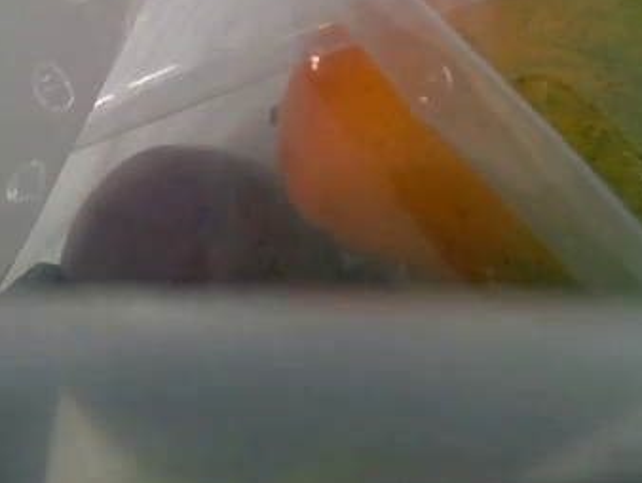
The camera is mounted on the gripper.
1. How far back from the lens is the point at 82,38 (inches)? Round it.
It's about 7in away.
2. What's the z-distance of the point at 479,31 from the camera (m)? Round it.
Roughly 0.15m from the viewpoint.
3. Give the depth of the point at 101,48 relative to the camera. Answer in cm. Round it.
I'd estimate 17cm.
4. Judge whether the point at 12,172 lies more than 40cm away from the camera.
No
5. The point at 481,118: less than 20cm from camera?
Yes
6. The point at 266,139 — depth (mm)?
Its depth is about 168mm.
